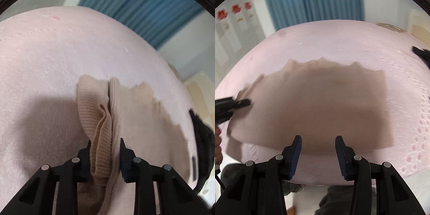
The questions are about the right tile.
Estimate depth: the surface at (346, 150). The depth is 8 cm.
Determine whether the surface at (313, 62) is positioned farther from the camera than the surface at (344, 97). Yes.
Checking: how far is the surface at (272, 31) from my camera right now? Estimated at 154 cm.
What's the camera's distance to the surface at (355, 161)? Around 7 cm.
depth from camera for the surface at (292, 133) 17 cm or so.
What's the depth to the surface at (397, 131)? Approximately 15 cm.
